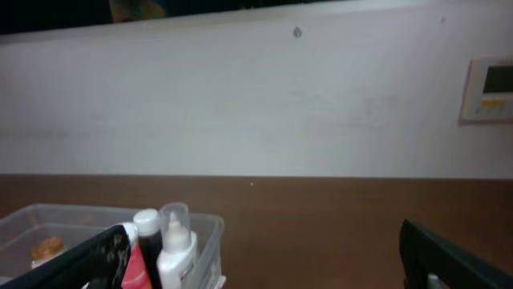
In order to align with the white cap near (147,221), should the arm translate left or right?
The answer is left.
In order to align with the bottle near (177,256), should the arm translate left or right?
The answer is left.
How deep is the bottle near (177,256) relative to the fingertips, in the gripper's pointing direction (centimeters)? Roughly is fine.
13 centimeters more.
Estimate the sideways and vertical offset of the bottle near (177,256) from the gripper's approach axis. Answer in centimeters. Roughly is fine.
You'd move 8 centimeters left and 15 centimeters down.
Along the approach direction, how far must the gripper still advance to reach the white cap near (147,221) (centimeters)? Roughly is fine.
It's 17 centimeters.
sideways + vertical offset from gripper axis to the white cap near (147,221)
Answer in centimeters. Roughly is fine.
Move 13 centimeters left and 14 centimeters down.
